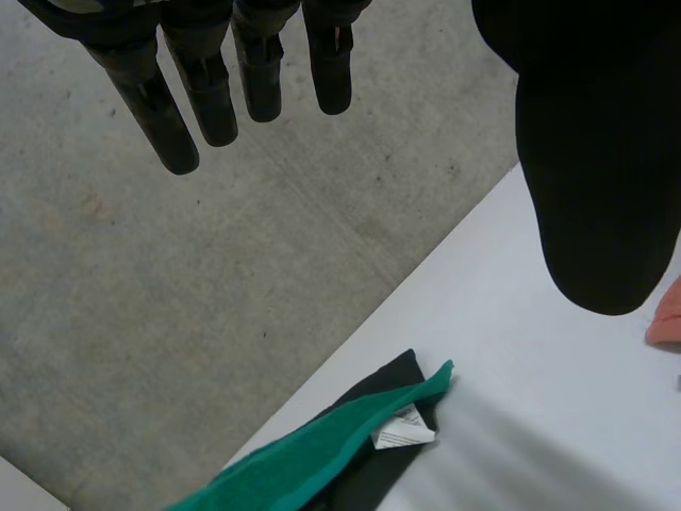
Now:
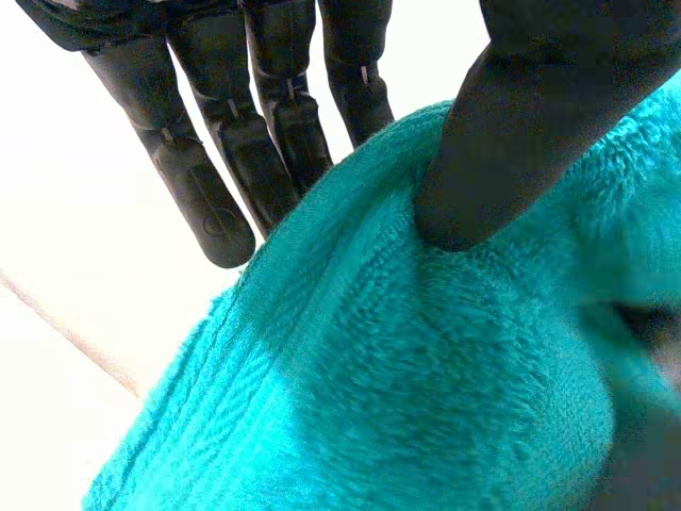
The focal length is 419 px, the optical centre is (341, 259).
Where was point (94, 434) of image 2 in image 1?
out of view
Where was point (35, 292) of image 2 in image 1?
out of view
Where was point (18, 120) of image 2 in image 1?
out of view
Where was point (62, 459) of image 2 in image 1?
out of view
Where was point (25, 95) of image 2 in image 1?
out of view
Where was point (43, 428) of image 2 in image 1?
out of view
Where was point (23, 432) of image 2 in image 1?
out of view
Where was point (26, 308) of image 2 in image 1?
out of view
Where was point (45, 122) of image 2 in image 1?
out of view
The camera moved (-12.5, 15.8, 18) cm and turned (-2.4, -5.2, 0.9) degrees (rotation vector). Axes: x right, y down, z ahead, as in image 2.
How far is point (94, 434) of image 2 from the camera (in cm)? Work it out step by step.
Match in image 1: out of view, so can't triangulate
Estimated depth ≈ 38.1 cm
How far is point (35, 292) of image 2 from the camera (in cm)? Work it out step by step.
Match in image 1: out of view, so can't triangulate
Estimated depth ≈ 43.6 cm
